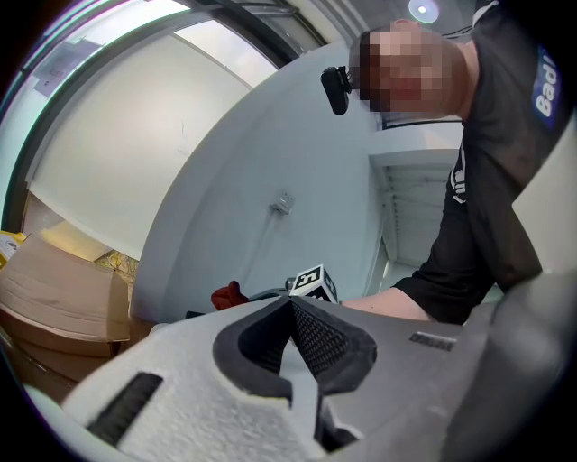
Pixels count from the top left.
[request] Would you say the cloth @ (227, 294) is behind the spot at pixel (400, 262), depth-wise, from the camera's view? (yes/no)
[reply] No.
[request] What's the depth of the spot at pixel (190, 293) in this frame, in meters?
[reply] 0.342
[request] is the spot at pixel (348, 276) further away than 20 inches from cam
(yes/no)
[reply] Yes.
